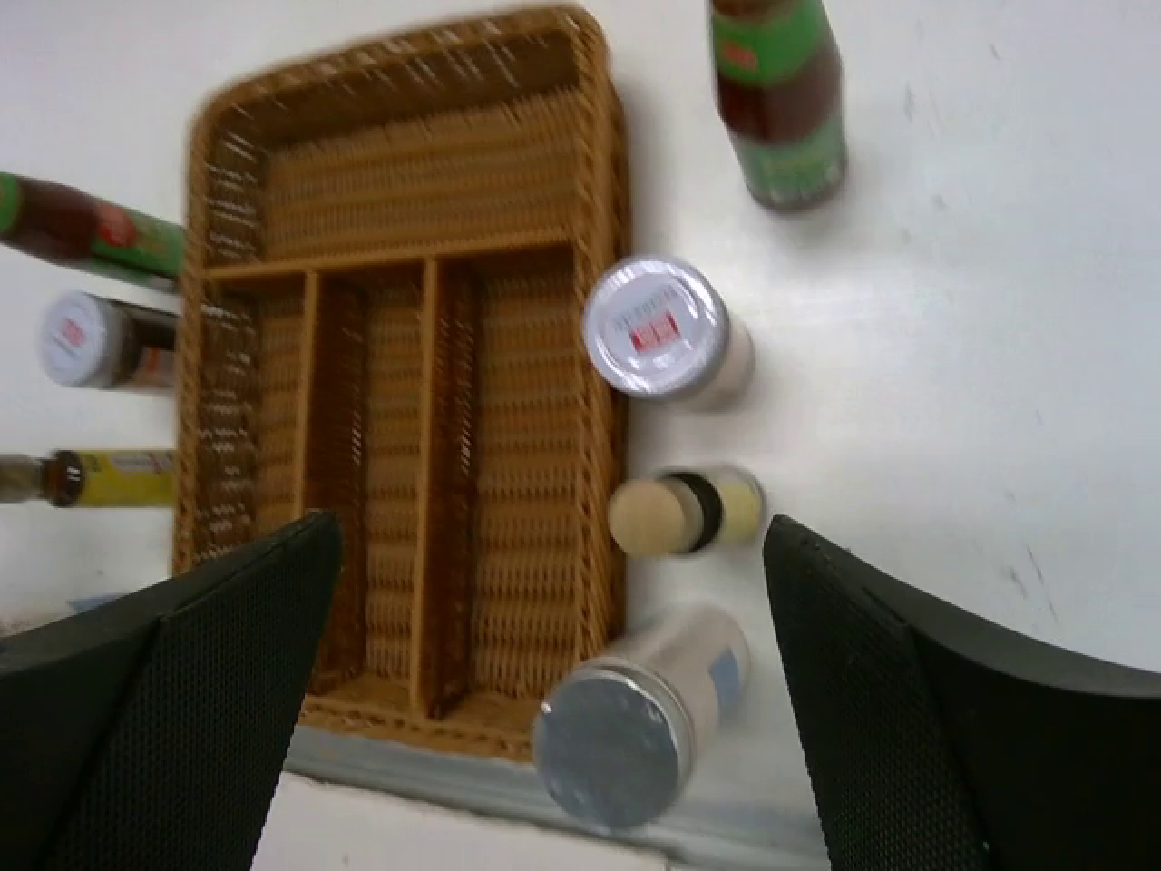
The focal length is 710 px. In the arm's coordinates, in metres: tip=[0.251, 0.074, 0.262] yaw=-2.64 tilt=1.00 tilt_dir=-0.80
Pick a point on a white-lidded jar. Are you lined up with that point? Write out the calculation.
White-lidded jar: pixel (663, 340)
Where the gripper would land if lowered straight down: (674, 513)
Gap right in the picture ≈ -0.019 m
Gap up in the picture ≈ 0.072 m
Picture right, in the arm's axes = (cos(yaw), sin(yaw)) = (cos(-2.64), sin(-2.64)) = (-0.877, -0.481)
Picture up, in the arm's axes = (-sin(yaw), cos(yaw)) = (0.481, -0.877)
Move = gap right · picture right + gap up · picture up = -0.019 · (-0.877, -0.481) + 0.072 · (0.481, -0.877) = (0.051, -0.054) m
Goal = tip + move = (0.251, 0.074) + (0.051, -0.054) = (0.302, 0.020) m
Distance to move = √(0.051² + (-0.054)²) = 0.074 m
Lined up (within 0.02 m)? 0.074 ≥ 0.02, so no
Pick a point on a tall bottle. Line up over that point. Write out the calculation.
Tall bottle: pixel (775, 53)
Where the gripper would land if lowered straight down: (674, 513)
Gap right in the picture ≈ 0.034 m
Gap up in the picture ≈ 0.162 m
Picture right, in the arm's axes = (cos(yaw), sin(yaw)) = (cos(-2.64), sin(-2.64)) = (-0.877, -0.481)
Picture up, in the arm's axes = (-sin(yaw), cos(yaw)) = (0.481, -0.877)
Move = gap right · picture right + gap up · picture up = 0.034 · (-0.877, -0.481) + 0.162 · (0.481, -0.877) = (0.048, -0.158) m
Goal = tip + move = (0.251, 0.074) + (0.048, -0.158) = (0.299, -0.084) m
Distance to move = √(0.048² + (-0.158)²) = 0.165 m
Lined up before the move (within 0.02 m)? 0.165 ≥ 0.02, so no
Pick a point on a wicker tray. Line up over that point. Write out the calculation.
Wicker tray: pixel (409, 198)
Where the gripper would land if lowered straight down: (674, 513)
Gap right in the picture ≈ -0.214 m
Gap up in the picture ≈ 0.196 m
Picture right, in the arm's axes = (cos(yaw), sin(yaw)) = (cos(-2.64), sin(-2.64)) = (-0.877, -0.481)
Picture up, in the arm's axes = (-sin(yaw), cos(yaw)) = (0.481, -0.877)
Move = gap right · picture right + gap up · picture up = -0.214 · (-0.877, -0.481) + 0.196 · (0.481, -0.877) = (0.282, -0.069) m
Goal = tip + move = (0.251, 0.074) + (0.282, -0.069) = (0.533, 0.005) m
Distance to move = √(0.282² + (-0.069)²) = 0.290 m
Lined up before the move (within 0.02 m)? 0.290 ≥ 0.02, so no
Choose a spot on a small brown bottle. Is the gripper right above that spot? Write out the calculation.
Small brown bottle: pixel (69, 479)
Where the gripper would land if lowered straight down: (674, 513)
Gap right in the picture ≈ -0.384 m
Gap up in the picture ≈ 0.010 m
Picture right, in the arm's axes = (cos(yaw), sin(yaw)) = (cos(-2.64), sin(-2.64)) = (-0.877, -0.481)
Picture up, in the arm's axes = (-sin(yaw), cos(yaw)) = (0.481, -0.877)
Move = gap right · picture right + gap up · picture up = -0.384 · (-0.877, -0.481) + 0.010 · (0.481, -0.877) = (0.342, 0.176) m
Goal = tip + move = (0.251, 0.074) + (0.342, 0.176) = (0.593, 0.250) m
Distance to move = √(0.342² + 0.176²) = 0.385 m
Lined up (within 0.02 m)? 0.385 ≥ 0.02, so no
